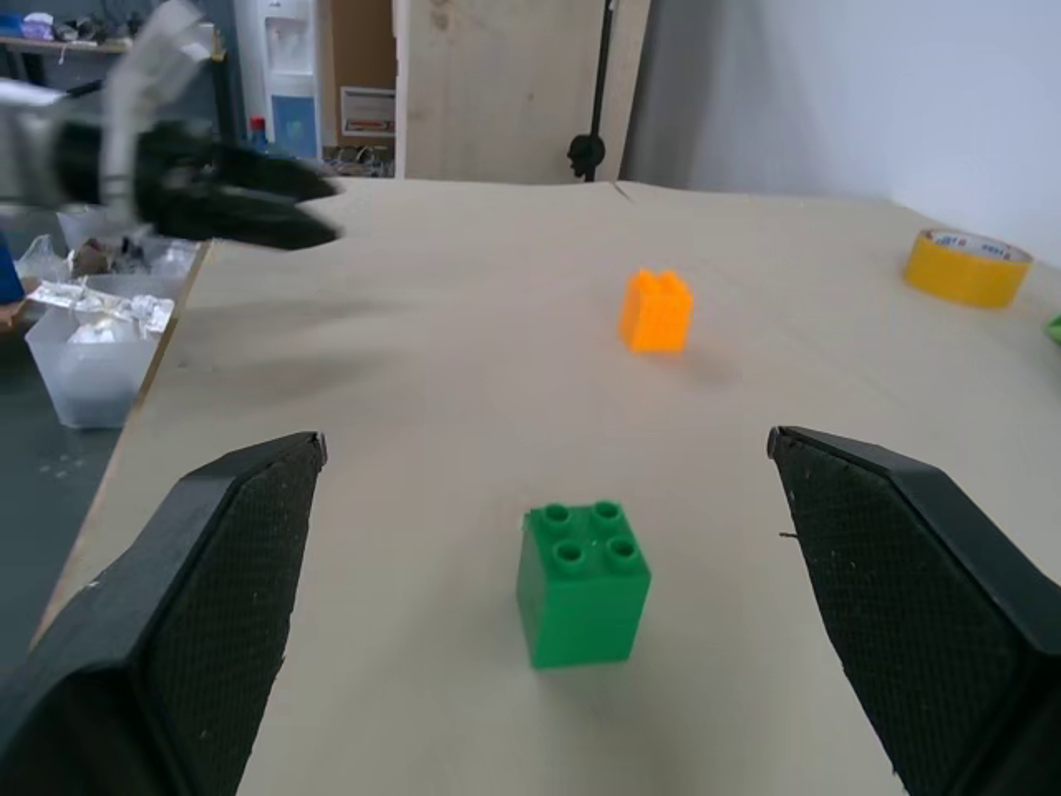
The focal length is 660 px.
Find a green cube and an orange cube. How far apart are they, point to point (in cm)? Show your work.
Green cube: at (584, 579), depth ≈ 18.2 cm
Orange cube: at (657, 310), depth ≈ 37.5 cm
Difference in the image plane ≈ 11.7 cm
Depth difference = 37.5 - 18.2 = 19.3 cm
Straight-line distance = √(difference in the image plane² + depth difference²) = √(11.7² + 19.3²) = 22.6 cm
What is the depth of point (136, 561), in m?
0.063
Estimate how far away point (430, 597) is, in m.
0.217
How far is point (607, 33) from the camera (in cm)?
106.5
